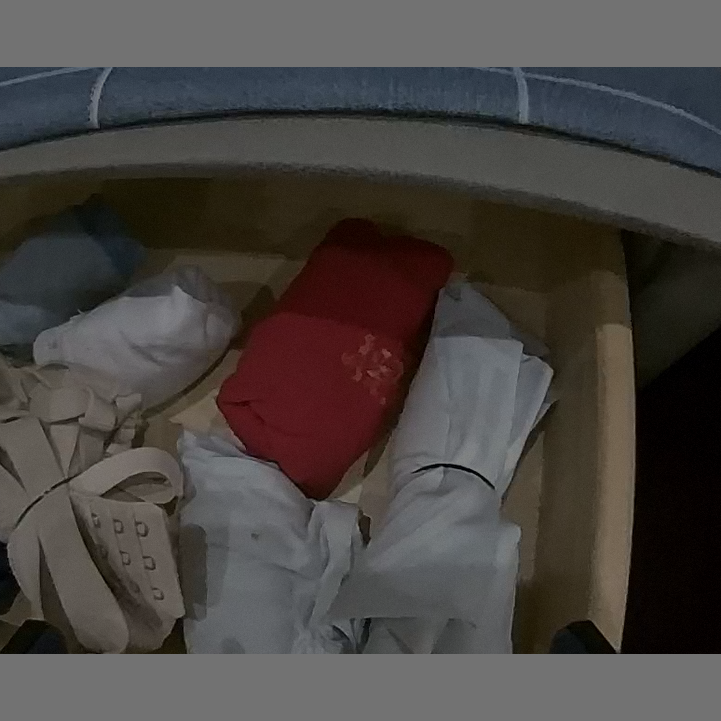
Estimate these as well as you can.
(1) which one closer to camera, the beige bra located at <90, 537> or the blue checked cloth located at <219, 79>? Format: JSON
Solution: {"answer": "blue checked cloth"}
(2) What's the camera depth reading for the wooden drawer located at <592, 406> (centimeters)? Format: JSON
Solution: {"answer_cm": 19}
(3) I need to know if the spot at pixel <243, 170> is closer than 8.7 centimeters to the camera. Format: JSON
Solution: {"answer": false}
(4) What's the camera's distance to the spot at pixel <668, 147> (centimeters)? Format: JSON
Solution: {"answer_cm": 14}
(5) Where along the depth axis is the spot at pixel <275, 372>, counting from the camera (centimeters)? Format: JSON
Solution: {"answer_cm": 20}
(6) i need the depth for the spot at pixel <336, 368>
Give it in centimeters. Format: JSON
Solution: {"answer_cm": 21}
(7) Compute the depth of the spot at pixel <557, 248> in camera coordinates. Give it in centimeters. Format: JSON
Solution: {"answer_cm": 25}
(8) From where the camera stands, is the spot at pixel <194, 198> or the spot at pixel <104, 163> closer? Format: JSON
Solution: {"answer": "spot at pixel <104, 163>"}
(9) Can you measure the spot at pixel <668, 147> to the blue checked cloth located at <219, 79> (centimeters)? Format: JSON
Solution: {"answer_cm": 13}
